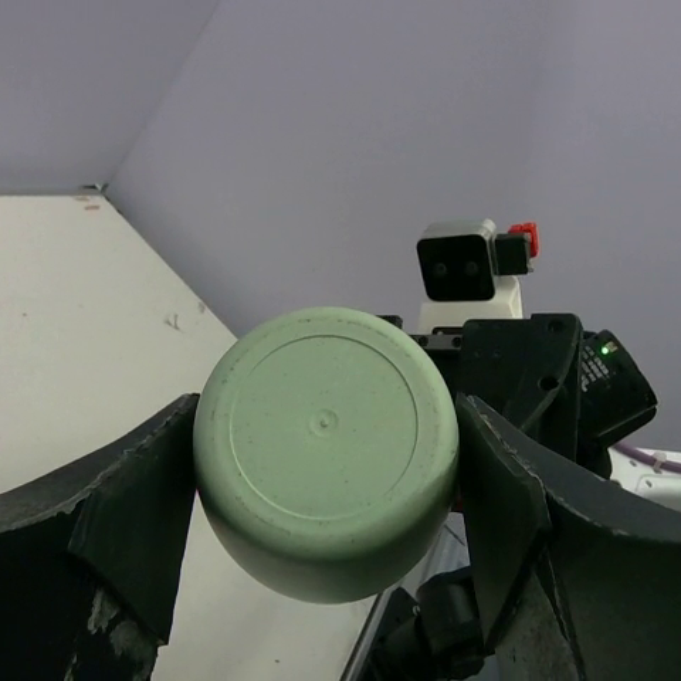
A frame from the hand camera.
[request] depth from camera for the mint green cup @ x=328, y=439
Tell me briefly.
[reply] It's about 4.5 in away.
[request] How far should the jaws open to grab the mint green cup @ x=328, y=439? Tell me briefly.
[reply] roughly 2.2 in
